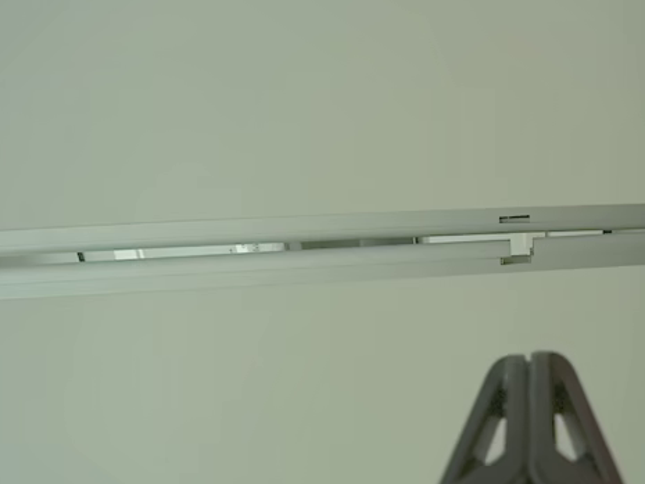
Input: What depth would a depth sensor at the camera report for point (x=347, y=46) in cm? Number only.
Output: 71.3
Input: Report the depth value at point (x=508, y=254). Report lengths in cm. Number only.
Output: 72.8
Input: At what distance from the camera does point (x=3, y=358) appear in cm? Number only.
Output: 91.5
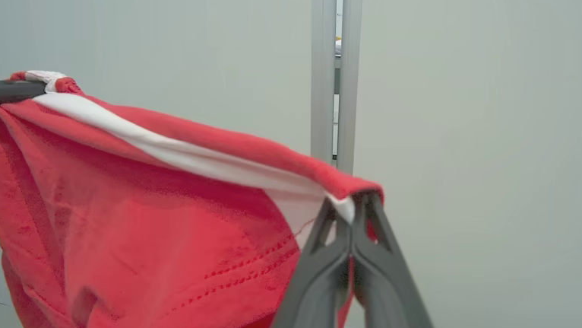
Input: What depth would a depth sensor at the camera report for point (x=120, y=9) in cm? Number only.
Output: 67.5
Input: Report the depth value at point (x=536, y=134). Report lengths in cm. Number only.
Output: 49.3
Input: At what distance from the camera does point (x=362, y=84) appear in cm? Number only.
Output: 56.7
